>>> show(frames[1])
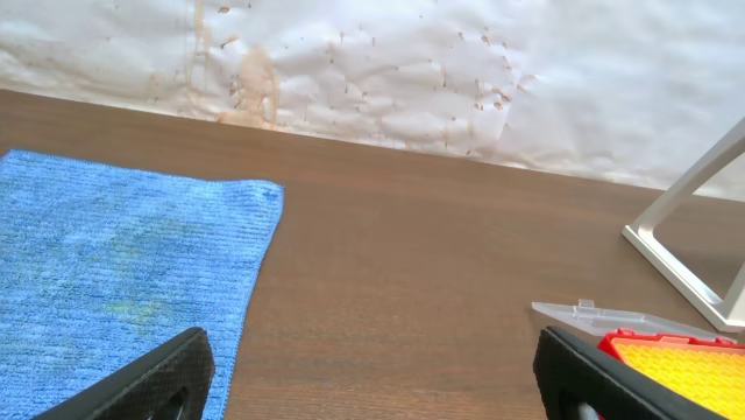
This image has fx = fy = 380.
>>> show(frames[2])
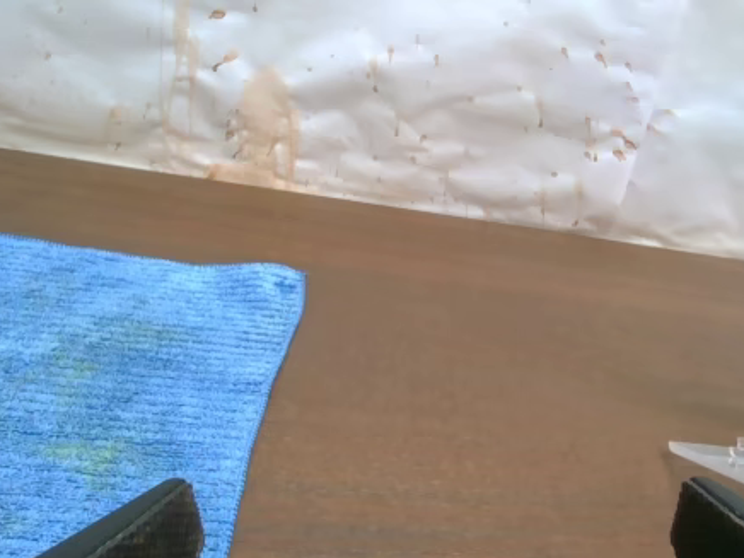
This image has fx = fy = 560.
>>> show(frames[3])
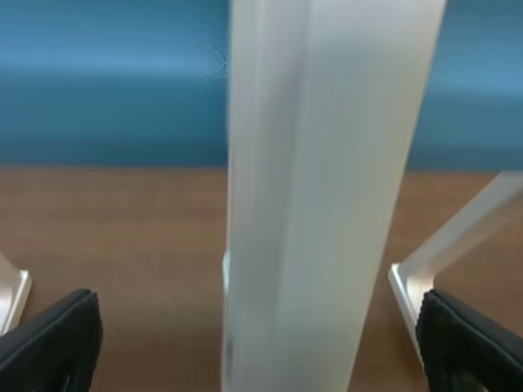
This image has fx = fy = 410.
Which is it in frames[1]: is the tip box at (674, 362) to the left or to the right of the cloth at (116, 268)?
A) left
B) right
B)
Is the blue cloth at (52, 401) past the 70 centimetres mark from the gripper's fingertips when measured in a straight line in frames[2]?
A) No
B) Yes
A)
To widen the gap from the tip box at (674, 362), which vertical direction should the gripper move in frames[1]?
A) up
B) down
A)
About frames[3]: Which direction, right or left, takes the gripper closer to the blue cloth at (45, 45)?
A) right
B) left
B)
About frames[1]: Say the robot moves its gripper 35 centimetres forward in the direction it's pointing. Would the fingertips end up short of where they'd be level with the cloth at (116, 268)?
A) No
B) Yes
A)
